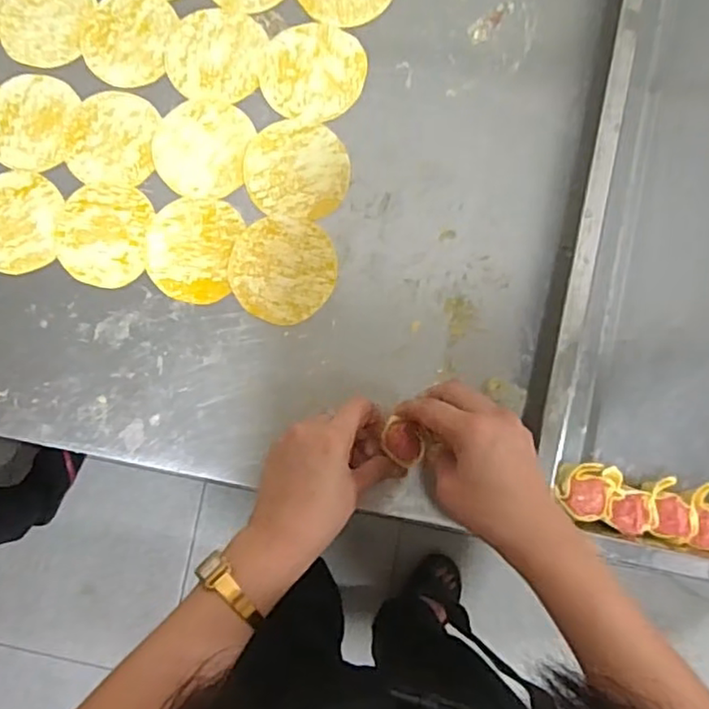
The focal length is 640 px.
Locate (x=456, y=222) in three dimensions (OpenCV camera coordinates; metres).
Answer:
(0.076, -0.101, 0.520)

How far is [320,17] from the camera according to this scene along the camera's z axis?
53.5cm

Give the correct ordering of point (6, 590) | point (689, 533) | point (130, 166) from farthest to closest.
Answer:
point (6, 590) → point (130, 166) → point (689, 533)

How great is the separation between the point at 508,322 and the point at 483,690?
2.714 feet

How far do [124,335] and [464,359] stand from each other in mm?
264

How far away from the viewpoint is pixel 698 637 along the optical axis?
127.9cm

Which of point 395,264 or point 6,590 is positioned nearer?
point 395,264

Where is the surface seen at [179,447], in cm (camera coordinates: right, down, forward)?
(-13.5, 7.2, 47.6)

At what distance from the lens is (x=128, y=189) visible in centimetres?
50.4

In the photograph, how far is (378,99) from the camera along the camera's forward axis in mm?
528

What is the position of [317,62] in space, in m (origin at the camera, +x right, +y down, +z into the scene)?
(-0.033, -0.232, 0.528)

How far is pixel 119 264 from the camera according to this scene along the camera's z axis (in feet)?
1.62

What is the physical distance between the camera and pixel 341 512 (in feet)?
1.38

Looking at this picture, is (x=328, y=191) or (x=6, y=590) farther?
(x=6, y=590)

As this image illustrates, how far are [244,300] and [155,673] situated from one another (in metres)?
0.27

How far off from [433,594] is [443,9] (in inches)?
37.05

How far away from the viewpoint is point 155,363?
0.48 metres

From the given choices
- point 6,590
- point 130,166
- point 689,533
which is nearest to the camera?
point 689,533

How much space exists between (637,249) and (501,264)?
10.0 centimetres

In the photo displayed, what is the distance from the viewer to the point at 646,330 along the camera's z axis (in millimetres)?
513

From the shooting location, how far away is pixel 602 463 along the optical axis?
0.48m

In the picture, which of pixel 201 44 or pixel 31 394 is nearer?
pixel 31 394
